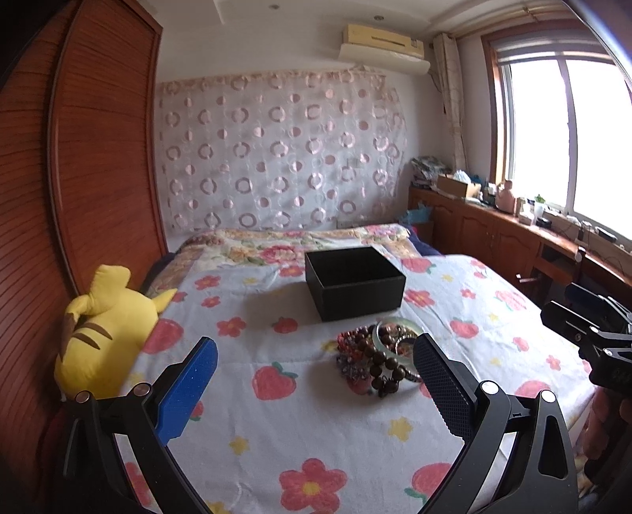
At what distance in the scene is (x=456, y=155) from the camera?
5.889 feet

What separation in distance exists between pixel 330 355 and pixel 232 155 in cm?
205.4

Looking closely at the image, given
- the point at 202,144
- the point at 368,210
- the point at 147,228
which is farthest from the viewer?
the point at 368,210

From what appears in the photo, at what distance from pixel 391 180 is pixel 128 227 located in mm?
2158

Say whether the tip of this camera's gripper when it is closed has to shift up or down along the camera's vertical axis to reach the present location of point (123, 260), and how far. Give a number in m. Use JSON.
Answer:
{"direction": "up", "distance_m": 0.069}

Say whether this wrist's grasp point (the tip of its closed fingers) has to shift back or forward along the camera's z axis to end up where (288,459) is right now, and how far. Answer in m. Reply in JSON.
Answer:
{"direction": "forward", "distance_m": 0.032}

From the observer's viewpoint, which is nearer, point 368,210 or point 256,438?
point 256,438

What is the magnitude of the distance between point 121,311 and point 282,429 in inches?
22.05

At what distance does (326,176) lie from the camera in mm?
2087

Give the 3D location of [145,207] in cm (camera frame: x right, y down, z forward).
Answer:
(-85.1, -30.9, 97.3)

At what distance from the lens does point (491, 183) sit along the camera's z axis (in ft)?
5.20

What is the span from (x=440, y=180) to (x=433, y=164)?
0.36m

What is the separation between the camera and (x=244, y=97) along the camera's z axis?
5.399ft

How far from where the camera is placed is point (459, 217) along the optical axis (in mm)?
1604

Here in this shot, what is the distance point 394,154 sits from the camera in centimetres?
205.1

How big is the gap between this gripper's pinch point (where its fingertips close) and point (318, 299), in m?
0.22

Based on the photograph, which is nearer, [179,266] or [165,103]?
[179,266]

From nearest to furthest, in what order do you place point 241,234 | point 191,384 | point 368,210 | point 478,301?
point 191,384 < point 478,301 < point 241,234 < point 368,210

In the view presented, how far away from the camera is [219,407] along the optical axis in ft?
0.68

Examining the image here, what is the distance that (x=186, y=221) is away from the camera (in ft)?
6.61

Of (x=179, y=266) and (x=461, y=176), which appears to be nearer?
(x=179, y=266)

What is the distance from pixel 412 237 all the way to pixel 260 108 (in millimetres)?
1623

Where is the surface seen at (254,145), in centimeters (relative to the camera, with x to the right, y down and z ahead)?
(-52.1, -106.1, 185.8)

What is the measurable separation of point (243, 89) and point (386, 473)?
2.36 meters

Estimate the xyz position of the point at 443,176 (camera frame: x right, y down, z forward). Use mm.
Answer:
(1070, -778, 1729)

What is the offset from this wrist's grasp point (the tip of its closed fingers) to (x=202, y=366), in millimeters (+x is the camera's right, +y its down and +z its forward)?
(-48, 7, -39)

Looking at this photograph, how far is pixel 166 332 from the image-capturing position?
30.5 centimetres
